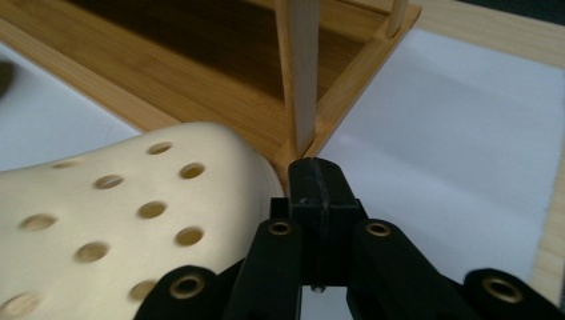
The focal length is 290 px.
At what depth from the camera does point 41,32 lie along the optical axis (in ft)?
0.928

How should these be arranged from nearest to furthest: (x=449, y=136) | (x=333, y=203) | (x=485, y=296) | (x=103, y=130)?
(x=485, y=296), (x=333, y=203), (x=449, y=136), (x=103, y=130)

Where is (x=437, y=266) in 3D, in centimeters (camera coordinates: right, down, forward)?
(8.2, 5.6, 15.1)

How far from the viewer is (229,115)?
210mm

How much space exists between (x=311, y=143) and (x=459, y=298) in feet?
0.469

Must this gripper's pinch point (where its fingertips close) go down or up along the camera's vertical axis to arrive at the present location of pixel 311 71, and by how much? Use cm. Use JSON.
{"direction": "up", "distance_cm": 4.9}

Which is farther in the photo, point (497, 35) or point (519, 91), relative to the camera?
point (497, 35)

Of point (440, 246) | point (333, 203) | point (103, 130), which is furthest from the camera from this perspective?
point (103, 130)

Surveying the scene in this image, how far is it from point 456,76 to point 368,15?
0.095m

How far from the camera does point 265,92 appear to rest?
0.718 ft

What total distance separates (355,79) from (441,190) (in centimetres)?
9.9

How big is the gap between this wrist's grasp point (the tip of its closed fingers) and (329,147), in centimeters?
8.7

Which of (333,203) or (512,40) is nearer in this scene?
(333,203)

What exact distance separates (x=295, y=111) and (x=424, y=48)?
0.158m

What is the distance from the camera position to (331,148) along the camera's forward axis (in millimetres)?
193

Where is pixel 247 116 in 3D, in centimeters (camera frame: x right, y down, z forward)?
(-2.5, -3.1, 20.8)

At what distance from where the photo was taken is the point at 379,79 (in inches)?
8.71

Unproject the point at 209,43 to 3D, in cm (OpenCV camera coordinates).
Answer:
(-6.4, -10.3, 25.5)

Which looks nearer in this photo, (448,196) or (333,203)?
(333,203)

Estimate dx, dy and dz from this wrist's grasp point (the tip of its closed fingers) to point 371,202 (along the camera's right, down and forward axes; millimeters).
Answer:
(44, 18, 59)

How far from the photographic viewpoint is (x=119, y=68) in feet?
0.809

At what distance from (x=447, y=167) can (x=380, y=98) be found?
6.7cm

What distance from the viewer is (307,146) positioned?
18.2 centimetres

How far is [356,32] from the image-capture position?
246 mm

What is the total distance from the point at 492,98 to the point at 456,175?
73 millimetres

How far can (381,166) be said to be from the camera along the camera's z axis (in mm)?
183

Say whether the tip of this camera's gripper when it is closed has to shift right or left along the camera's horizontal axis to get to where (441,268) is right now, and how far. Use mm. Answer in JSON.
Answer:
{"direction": "right", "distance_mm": 74}
